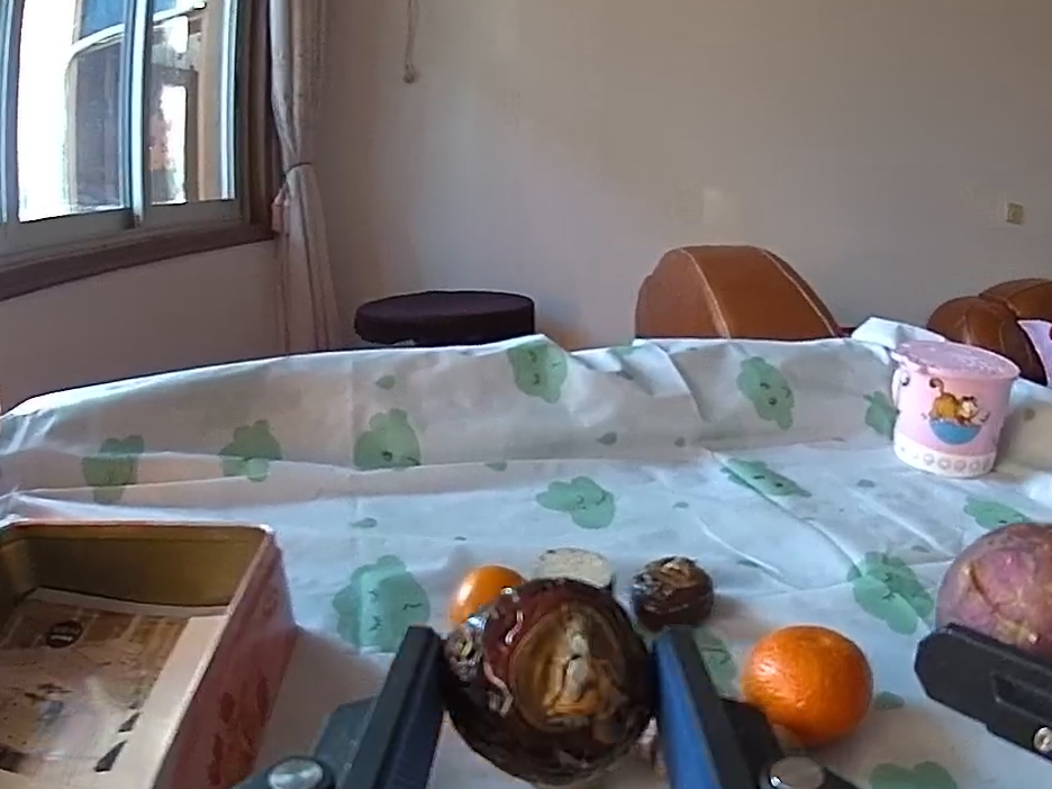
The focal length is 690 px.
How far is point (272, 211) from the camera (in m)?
2.14
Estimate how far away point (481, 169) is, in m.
2.38
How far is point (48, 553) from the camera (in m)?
0.26
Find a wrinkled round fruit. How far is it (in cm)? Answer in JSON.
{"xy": [1025, 585], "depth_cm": 11.9}
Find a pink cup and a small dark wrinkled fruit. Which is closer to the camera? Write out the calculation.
Pink cup: pixel (950, 391), depth ≈ 42.3 cm
Small dark wrinkled fruit: pixel (556, 696), depth ≈ 10.3 cm
Comparison: 10.3 < 42.3
Closer to the camera: small dark wrinkled fruit
